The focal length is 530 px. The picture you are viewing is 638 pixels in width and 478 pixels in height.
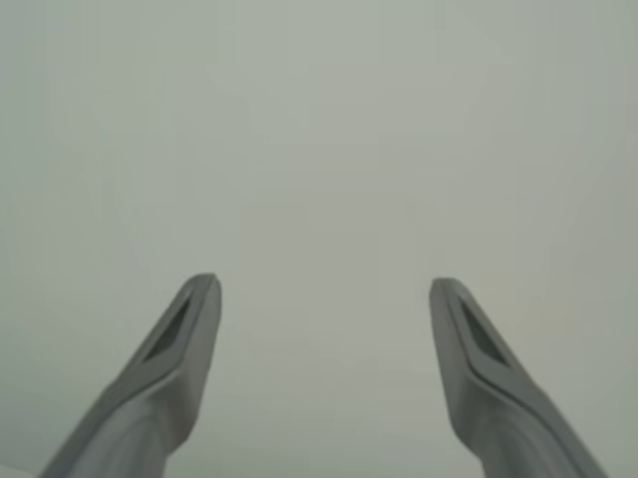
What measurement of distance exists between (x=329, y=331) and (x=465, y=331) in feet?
1.631

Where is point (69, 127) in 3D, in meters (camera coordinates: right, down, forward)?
(-0.289, -0.130, 0.603)

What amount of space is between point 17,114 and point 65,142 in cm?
7.1

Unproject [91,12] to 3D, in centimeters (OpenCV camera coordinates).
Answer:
(-25.1, -25.0, 57.4)

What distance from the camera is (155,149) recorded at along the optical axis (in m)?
0.585

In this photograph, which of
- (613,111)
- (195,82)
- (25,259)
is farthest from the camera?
(25,259)

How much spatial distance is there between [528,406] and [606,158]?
1.634 feet

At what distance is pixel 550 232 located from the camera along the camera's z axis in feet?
1.712

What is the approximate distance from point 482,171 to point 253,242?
249 mm

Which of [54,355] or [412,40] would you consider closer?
[412,40]

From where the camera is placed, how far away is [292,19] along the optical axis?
20.99 inches

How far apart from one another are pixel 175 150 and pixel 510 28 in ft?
1.185

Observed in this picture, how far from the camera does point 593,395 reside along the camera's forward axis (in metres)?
0.542

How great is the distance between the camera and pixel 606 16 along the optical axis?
47.9 cm

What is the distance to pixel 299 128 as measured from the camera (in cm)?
55.0

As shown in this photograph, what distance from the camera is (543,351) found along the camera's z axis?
543 millimetres

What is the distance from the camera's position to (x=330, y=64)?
534 mm

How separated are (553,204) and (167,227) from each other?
408 millimetres

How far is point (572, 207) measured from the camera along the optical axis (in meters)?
0.514

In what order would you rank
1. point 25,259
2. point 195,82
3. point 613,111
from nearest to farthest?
point 613,111 < point 195,82 < point 25,259

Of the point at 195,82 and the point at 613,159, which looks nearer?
the point at 613,159

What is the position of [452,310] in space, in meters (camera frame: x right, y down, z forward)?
(0.024, 0.013, 0.096)

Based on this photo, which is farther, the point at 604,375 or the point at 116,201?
the point at 116,201
